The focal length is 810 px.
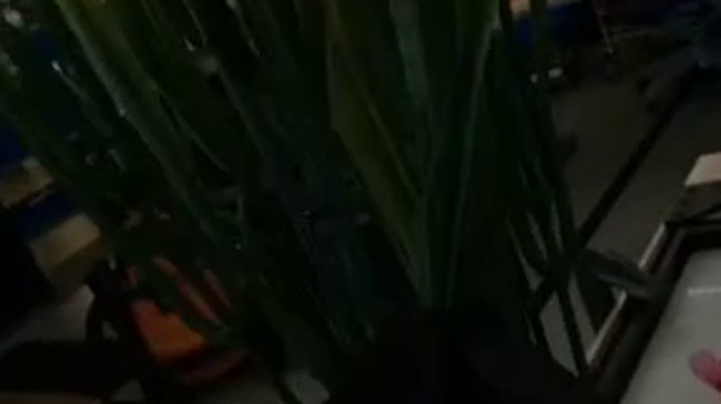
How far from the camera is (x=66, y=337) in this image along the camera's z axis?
383.8 cm

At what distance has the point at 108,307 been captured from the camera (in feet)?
9.118

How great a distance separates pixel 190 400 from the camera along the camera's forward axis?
9.209ft

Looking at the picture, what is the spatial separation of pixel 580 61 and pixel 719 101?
4.125ft

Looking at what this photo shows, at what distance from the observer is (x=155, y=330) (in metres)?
2.743

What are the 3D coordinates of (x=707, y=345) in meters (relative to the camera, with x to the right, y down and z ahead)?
(0.205, 0.085, 0.470)

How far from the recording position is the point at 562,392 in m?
0.077

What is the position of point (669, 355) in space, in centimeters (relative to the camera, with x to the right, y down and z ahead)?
(18.5, 9.2, 47.6)

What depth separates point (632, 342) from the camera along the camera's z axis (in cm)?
49.2

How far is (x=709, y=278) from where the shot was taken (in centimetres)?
53.3

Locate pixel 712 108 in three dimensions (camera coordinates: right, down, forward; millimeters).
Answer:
(1372, -364, 3106)

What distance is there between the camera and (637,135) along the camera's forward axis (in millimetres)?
3190

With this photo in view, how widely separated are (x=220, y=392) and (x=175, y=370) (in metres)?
0.177

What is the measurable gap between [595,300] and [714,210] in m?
0.123

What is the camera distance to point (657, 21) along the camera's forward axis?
11.729 feet

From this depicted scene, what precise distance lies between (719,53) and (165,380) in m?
2.542
